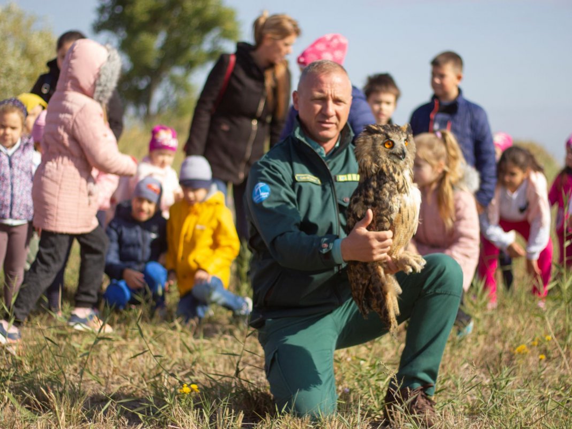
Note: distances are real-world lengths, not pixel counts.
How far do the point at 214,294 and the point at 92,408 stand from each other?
165 centimetres

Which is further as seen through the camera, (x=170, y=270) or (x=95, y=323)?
(x=170, y=270)

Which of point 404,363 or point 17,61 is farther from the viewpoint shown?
point 17,61

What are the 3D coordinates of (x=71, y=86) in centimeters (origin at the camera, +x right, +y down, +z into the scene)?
(-147, -87, 422)

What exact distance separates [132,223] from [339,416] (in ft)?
9.58

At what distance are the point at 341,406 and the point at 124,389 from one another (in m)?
1.16

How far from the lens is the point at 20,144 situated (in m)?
4.28

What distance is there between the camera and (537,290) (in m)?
5.12

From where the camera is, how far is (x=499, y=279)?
19.1 feet

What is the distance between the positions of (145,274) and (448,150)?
2.54 metres

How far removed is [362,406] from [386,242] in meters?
0.94

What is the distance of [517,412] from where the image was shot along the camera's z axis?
8.89 feet

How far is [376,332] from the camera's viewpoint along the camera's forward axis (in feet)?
10.1

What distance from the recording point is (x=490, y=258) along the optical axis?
5.28 m

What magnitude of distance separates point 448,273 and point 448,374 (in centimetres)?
73

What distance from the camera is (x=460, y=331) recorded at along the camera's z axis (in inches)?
160

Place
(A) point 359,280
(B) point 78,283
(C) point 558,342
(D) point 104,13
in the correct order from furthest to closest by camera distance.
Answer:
(D) point 104,13 > (B) point 78,283 > (C) point 558,342 > (A) point 359,280

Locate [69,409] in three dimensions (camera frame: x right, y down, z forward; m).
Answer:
(-0.99, 0.90, 2.84)

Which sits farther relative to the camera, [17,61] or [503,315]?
[17,61]

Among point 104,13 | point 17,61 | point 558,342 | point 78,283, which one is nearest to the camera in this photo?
point 558,342

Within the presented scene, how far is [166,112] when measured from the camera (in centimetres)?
2701

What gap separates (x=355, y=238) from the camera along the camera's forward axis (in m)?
2.53

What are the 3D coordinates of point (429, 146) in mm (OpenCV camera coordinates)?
(1002, -475, 4278)
